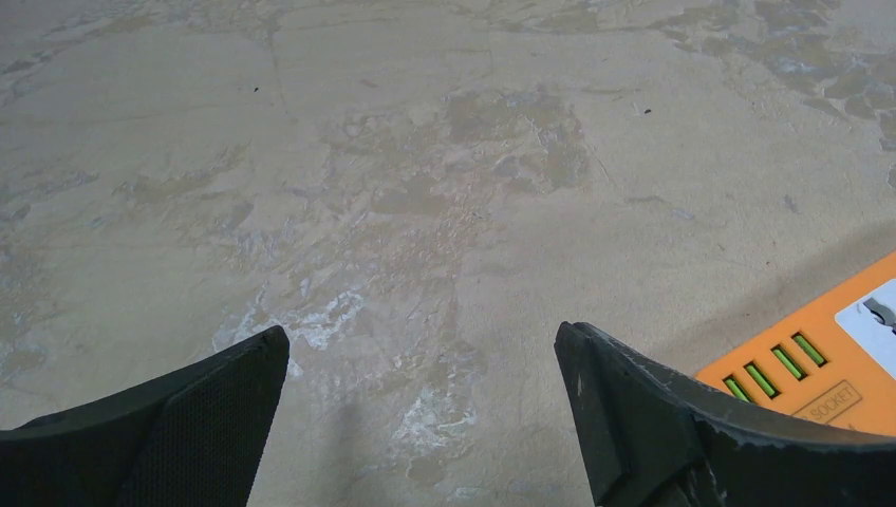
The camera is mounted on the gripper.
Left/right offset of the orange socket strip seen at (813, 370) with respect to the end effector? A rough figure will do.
About 13 cm to the right, I think.
